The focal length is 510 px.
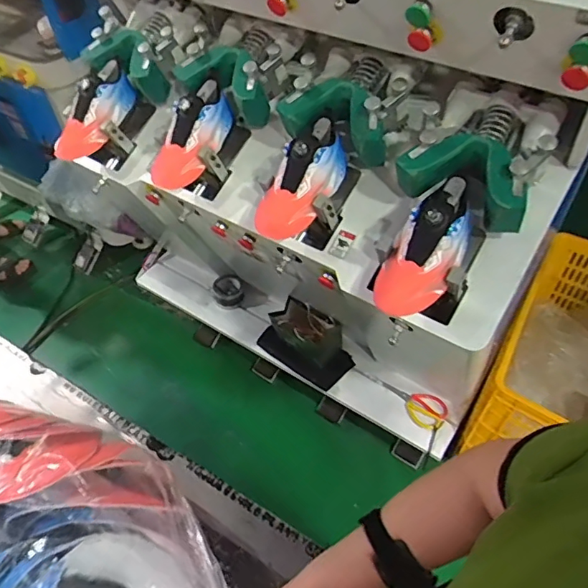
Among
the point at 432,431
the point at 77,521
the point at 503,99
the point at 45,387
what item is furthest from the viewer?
the point at 432,431

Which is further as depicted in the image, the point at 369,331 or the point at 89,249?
the point at 89,249

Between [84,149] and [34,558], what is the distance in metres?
0.932

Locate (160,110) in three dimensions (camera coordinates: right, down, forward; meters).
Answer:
(-0.335, -0.463, 1.294)

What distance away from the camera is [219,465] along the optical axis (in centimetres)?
164.5

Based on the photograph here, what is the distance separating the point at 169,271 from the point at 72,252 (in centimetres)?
62.4

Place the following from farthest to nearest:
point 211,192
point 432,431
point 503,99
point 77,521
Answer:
point 432,431 > point 211,192 > point 503,99 > point 77,521

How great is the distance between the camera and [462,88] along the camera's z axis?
39.25 inches

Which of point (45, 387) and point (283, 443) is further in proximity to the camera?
point (283, 443)

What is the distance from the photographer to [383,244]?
0.927m

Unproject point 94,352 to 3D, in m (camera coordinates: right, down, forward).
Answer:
(-0.738, 0.216, 1.899)

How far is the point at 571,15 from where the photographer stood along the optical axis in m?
0.668

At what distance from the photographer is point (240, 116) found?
45.37 inches

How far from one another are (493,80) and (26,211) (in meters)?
2.170

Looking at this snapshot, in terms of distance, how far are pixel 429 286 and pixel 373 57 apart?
51.0cm

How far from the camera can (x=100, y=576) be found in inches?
24.19

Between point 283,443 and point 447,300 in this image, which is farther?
point 283,443

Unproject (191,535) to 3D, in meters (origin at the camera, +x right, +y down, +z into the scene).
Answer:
(-0.121, 0.285, 0.607)

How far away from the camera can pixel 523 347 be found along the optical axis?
1677mm

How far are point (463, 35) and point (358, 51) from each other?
0.314m

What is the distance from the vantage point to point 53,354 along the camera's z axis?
1.938 metres

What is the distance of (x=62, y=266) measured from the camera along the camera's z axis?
7.348 ft

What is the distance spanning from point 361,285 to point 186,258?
1111 millimetres
